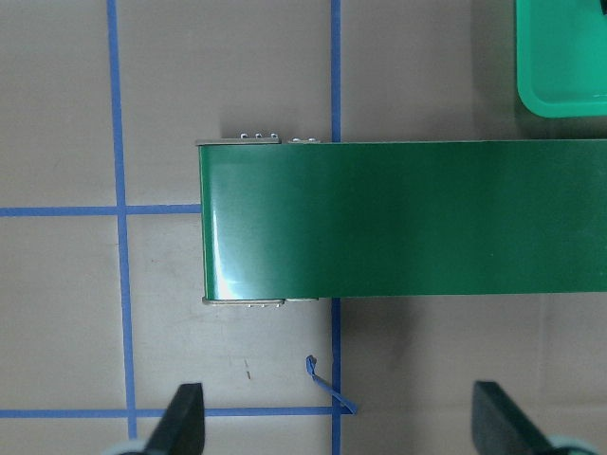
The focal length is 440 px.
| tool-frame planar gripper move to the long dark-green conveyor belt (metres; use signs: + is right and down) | [0.08, -0.04] |
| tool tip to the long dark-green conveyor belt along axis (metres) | 0.26 |
